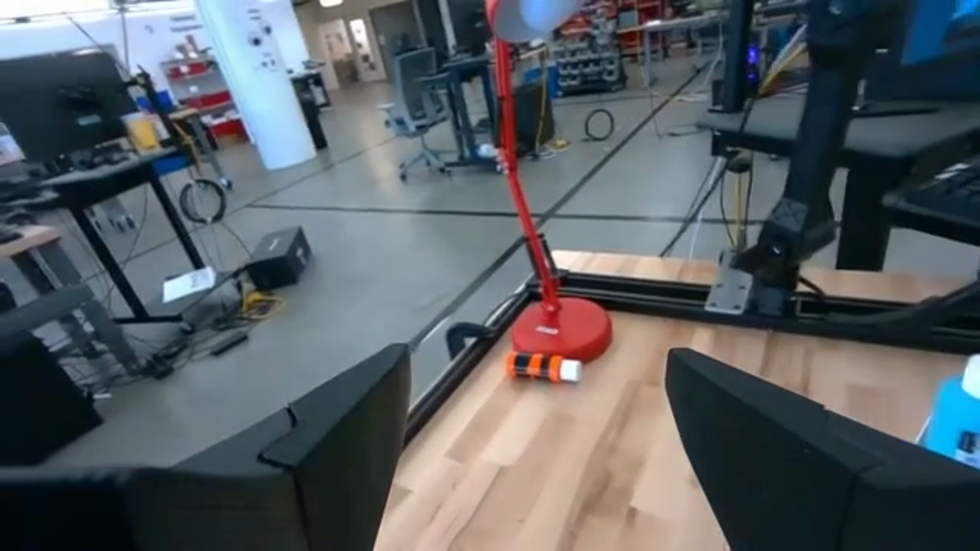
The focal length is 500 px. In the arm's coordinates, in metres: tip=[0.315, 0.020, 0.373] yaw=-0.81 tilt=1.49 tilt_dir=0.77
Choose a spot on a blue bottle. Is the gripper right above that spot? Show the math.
Blue bottle: at (954, 423)
Going straight down, the gripper lands: below the image
Error right in the image ~ 0.294 m
Error up in the image ~ 0.183 m
Image right, in the arm's axes = (cos(yaw), sin(yaw)) = (cos(-0.81), sin(-0.81)) = (0.689, -0.724)
Image up, in the arm's axes = (-sin(yaw), cos(yaw)) = (0.724, 0.689)
Move = error right * image right + error up * image up = 0.294 * (0.689, -0.724) + 0.183 * (0.724, 0.689) = (0.335, -0.087) m
Goal = tip + move = (0.315, 0.020) + (0.335, -0.087) = (0.650, -0.067) m
Length of the move = sqrt(0.335**2 + (-0.087)**2) = 0.346 m
Lined up (within 0.02 m)? 0.346 >= 0.02, so no
